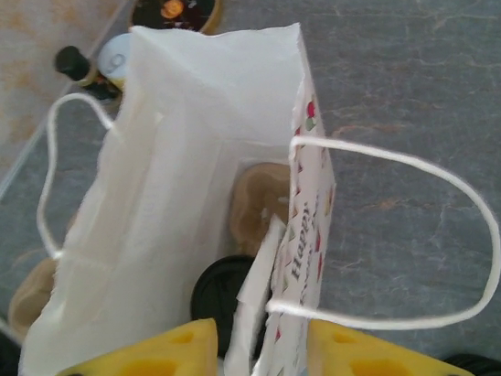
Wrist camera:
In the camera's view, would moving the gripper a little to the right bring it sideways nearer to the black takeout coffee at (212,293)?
no

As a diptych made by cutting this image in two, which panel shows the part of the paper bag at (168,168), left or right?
left

